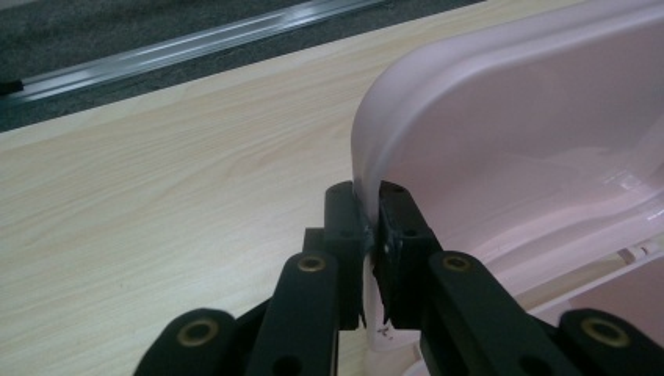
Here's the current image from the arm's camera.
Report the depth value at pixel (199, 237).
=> Around 31.1 cm
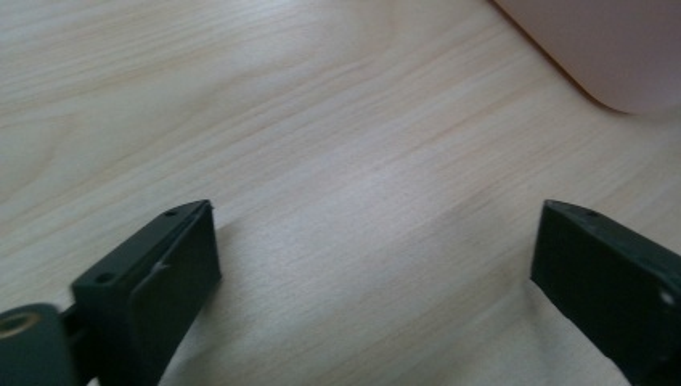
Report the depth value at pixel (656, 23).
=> Around 10.5 cm
